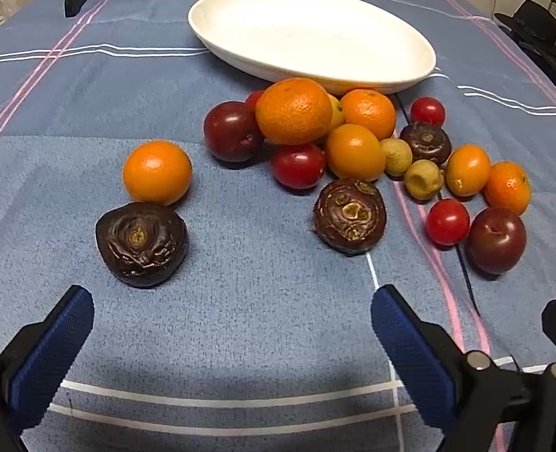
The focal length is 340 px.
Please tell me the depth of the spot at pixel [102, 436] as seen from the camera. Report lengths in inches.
4.5 in

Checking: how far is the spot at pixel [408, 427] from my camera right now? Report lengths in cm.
13.6 cm

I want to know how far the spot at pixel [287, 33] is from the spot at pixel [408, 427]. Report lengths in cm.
37.0 cm

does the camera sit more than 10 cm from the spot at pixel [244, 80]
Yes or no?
yes

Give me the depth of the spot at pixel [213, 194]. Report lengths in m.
0.201 m

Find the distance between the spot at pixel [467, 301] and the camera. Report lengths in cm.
17.5 cm

